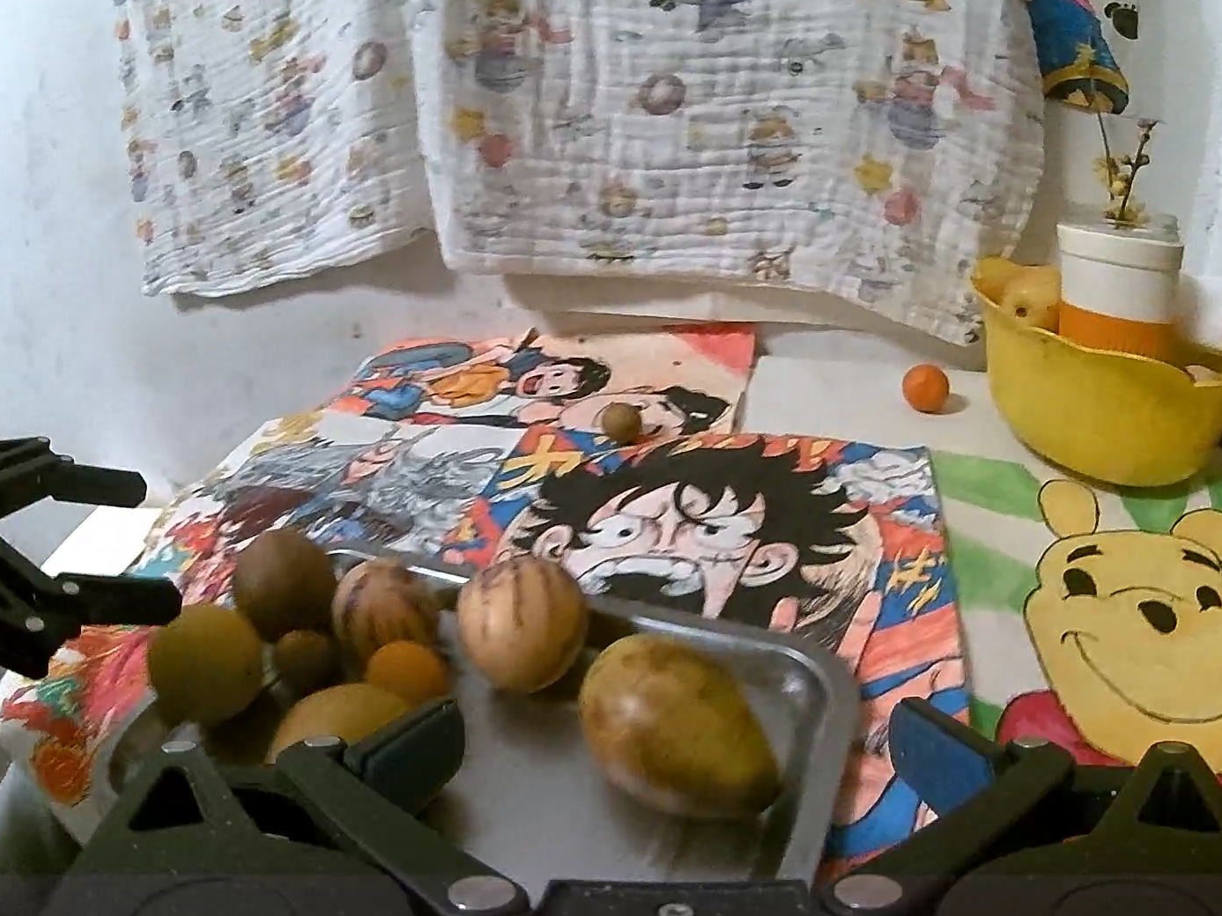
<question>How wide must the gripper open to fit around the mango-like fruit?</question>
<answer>Somewhere near 5.1 cm.</answer>
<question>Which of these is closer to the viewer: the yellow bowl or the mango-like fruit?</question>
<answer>That would be the mango-like fruit.</answer>
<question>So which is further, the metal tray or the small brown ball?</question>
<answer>The small brown ball is farther.</answer>
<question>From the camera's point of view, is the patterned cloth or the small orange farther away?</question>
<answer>The patterned cloth is further.</answer>
